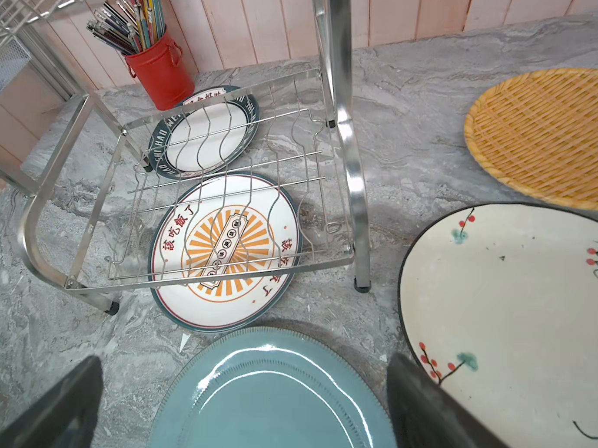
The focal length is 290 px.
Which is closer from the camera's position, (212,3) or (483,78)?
(483,78)

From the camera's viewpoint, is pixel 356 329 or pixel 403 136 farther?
pixel 403 136

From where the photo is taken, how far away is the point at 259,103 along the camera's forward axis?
49.1 cm

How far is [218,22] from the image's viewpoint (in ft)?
1.70

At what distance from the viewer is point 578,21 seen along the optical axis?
0.45 meters

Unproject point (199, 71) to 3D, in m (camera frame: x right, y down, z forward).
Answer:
(-0.225, -0.321, 0.607)

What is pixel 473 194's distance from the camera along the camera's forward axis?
35.4cm

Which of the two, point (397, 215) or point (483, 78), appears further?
point (483, 78)

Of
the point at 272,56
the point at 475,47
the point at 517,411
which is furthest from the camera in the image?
the point at 272,56

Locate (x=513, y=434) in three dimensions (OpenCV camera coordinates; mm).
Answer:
(146, 137, 248)

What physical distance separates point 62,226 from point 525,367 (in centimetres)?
60.7

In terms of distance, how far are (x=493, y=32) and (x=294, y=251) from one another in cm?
42.8

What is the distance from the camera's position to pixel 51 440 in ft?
0.18

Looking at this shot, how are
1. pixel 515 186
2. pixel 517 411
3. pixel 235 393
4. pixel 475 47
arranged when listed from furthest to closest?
pixel 475 47
pixel 515 186
pixel 235 393
pixel 517 411

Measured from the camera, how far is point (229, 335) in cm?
30.2

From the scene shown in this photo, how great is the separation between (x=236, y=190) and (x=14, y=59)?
570mm

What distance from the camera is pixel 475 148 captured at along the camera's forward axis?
352 millimetres

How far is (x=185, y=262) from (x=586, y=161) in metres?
0.44

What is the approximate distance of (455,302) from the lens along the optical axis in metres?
0.30

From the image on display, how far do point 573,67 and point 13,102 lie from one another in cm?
101.1

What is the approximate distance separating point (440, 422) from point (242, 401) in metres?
0.25

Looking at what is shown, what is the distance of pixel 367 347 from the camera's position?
0.965 ft

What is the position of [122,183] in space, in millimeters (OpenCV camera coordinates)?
(-311, -66, 461)
